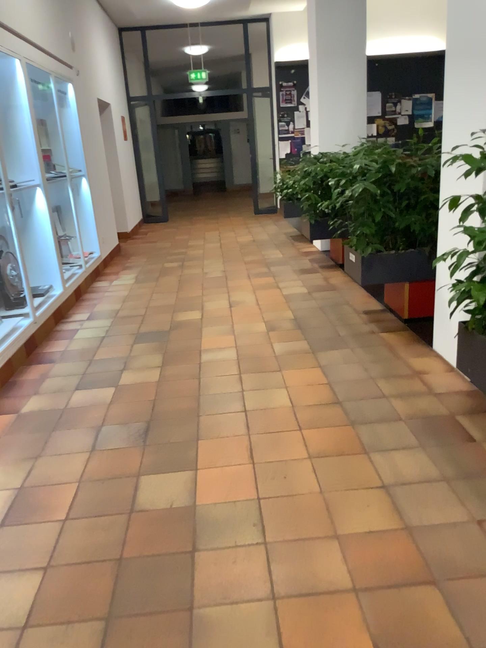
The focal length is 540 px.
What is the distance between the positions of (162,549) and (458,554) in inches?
39.1

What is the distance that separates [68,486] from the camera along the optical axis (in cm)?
228

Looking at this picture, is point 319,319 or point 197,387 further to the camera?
point 319,319

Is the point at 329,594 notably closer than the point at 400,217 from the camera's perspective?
Yes

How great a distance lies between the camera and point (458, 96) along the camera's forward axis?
2764 millimetres

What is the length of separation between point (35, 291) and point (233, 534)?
114 inches

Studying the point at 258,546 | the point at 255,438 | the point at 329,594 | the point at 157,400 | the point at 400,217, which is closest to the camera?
the point at 329,594

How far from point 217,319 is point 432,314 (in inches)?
68.0

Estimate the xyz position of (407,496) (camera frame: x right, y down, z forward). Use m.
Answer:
(0.63, 0.68, 2.04)

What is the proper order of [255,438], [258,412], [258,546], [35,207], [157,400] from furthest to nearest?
[35,207], [157,400], [258,412], [255,438], [258,546]

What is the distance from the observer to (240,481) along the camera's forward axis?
2.23m

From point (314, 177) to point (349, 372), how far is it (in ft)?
5.45

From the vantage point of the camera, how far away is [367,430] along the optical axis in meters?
2.54

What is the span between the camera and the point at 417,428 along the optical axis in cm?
252

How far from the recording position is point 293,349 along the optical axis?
142 inches

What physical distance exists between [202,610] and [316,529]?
51 cm

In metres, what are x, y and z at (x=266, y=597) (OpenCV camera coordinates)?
(0.07, 0.86, 1.64)

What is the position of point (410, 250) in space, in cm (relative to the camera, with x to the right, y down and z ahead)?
(119, -47, 379)

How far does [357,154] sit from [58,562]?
320 cm

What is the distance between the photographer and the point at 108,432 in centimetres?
269

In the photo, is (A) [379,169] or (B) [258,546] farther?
(A) [379,169]

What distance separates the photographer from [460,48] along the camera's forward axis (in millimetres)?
2658

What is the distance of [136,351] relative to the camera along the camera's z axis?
148 inches
